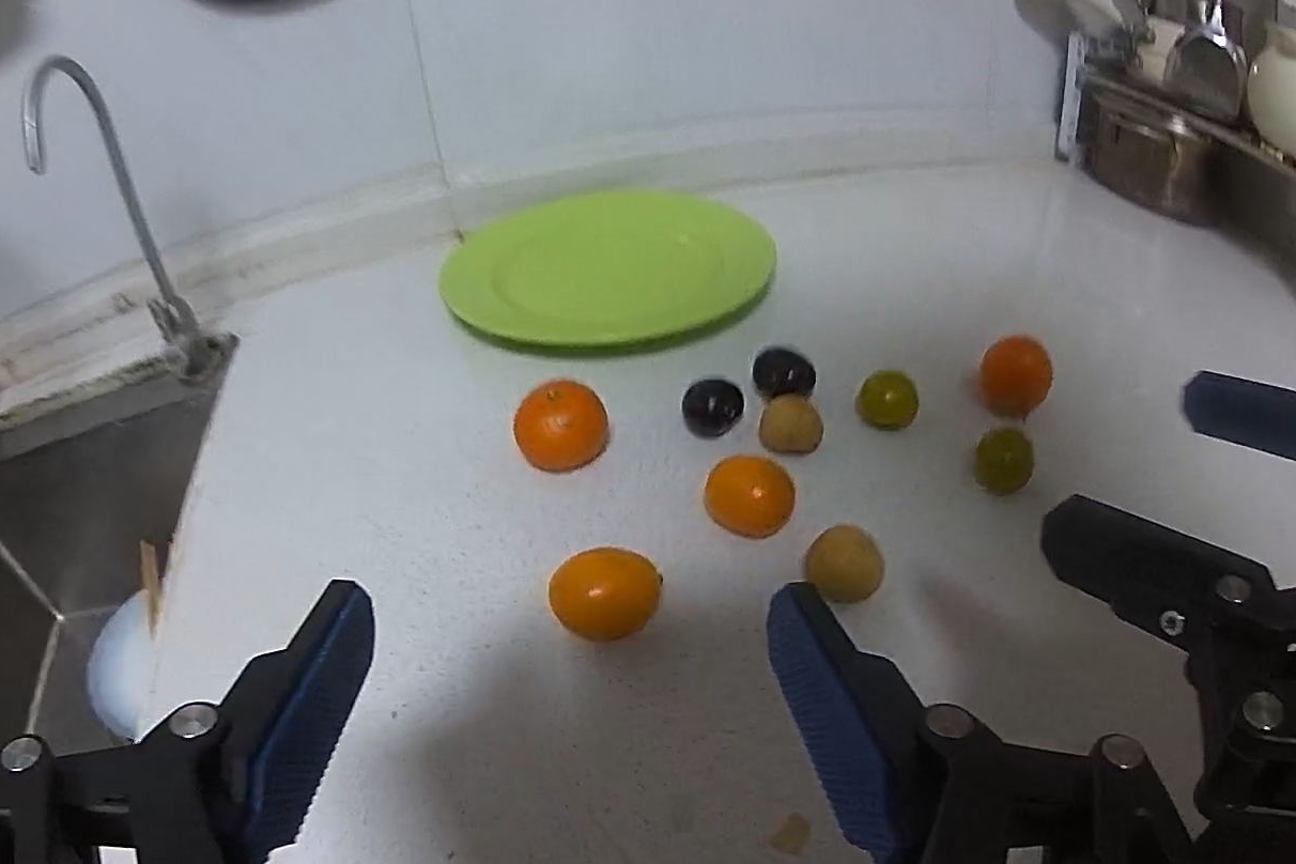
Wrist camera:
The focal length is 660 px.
An instruction says 'move ___ from the yellow-green fruit seen at [842, 564] to reach the orange seen at [562, 419]' in the camera's view. Which word would make it wrong, left or right? Answer: Right
Which side of the photo, top or bottom, should a crop start from so that the orange seen at [562, 419] disappears before the yellow-green fruit seen at [842, 564]? Answer: Top
If you subtract the horizontal image position of the orange seen at [562, 419] from that of the yellow-green fruit seen at [842, 564], measured from the left edge, is the result positive? Answer: Yes
Suppose a haze effect is added that grows stronger toward the bottom of the picture; which of the orange seen at [562, 419] or the yellow-green fruit seen at [842, 564] looks hazier? Answer: The yellow-green fruit
